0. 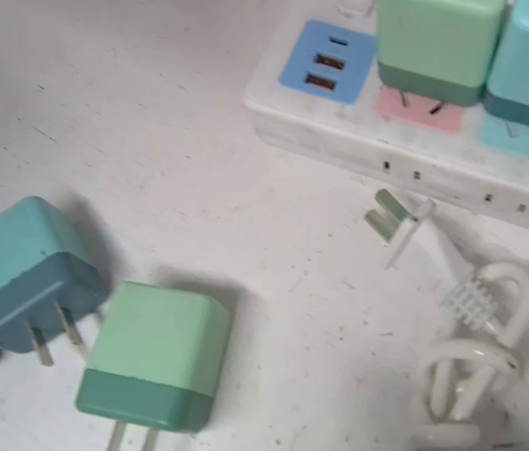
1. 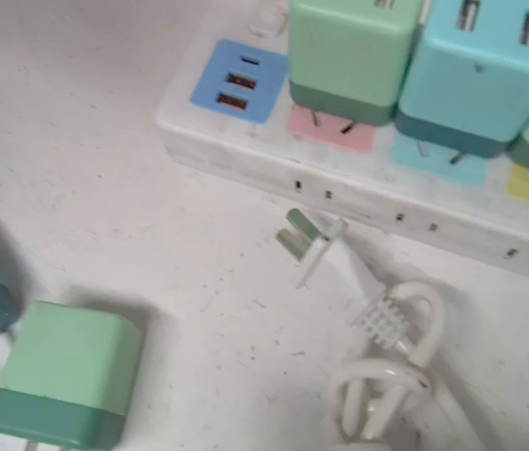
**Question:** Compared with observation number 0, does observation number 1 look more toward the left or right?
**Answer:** right

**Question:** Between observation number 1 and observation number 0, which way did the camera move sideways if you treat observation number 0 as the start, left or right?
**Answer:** right

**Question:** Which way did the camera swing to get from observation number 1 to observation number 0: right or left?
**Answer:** left

